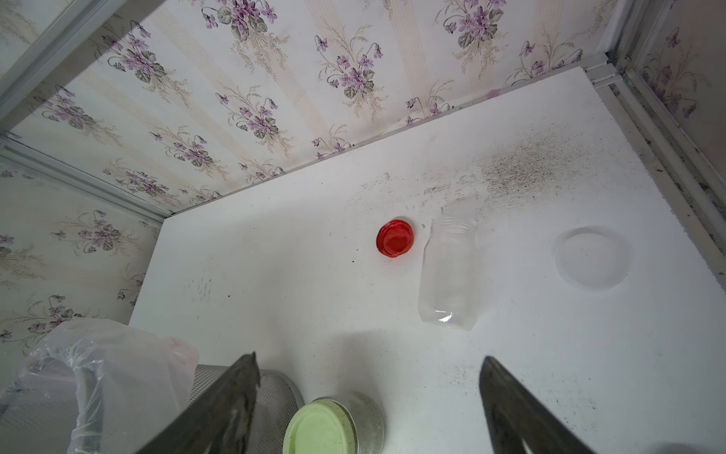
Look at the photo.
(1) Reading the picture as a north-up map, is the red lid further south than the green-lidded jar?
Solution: No
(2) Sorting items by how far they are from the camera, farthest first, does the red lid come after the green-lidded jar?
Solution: No
